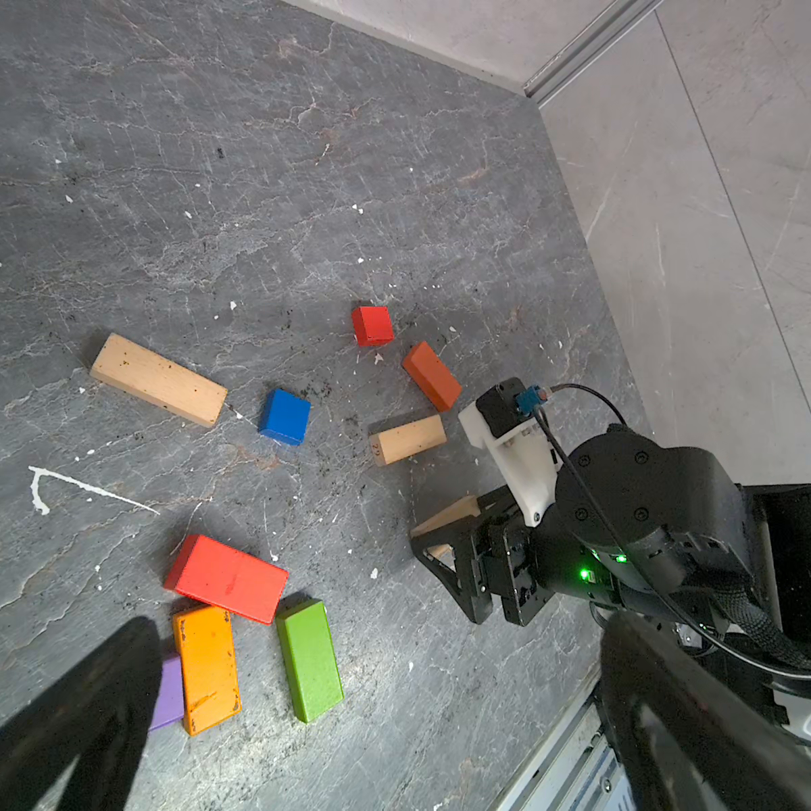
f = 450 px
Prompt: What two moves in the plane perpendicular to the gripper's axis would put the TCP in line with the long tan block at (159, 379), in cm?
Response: You'd move 13.5 cm to the left and 3.5 cm down.

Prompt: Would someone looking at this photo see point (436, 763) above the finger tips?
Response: No.

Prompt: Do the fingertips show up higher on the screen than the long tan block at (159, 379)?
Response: No.

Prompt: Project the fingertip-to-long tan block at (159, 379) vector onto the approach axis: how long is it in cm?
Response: That'd be 19.2 cm.

